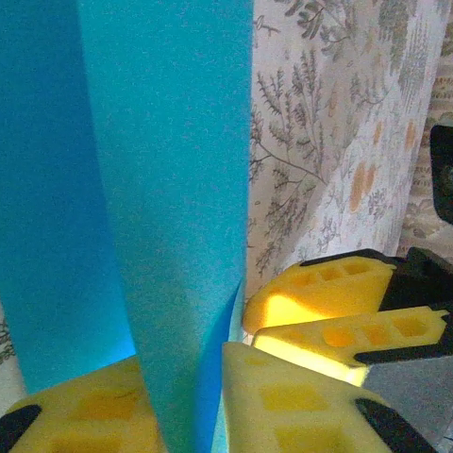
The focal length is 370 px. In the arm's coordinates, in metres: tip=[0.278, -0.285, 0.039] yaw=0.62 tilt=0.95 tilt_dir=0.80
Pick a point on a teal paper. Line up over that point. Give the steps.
Teal paper: pixel (167, 61)
Spot straight below the gripper: (198, 361)
Offset right in the picture ≈ -0.002 m
Offset up in the picture ≈ 0.071 m
Picture right, in the arm's axes = (cos(yaw), sin(yaw)) = (cos(0.62), sin(0.62)) = (0.814, 0.581)
Picture up, in the arm's axes = (-sin(yaw), cos(yaw)) = (-0.581, 0.814)
Move = offset right * picture right + offset up * picture up = -0.002 * (0.814, 0.581) + 0.071 * (-0.581, 0.814) = (-0.043, 0.057) m
New position = tip + move = (0.278, -0.285) + (-0.043, 0.057) = (0.235, -0.228) m
Length of the move = sqrt((-0.043)^2 + 0.057^2) = 0.071 m
Lined up to begin with (within 0.02 m)? 0.071 >= 0.02, so no
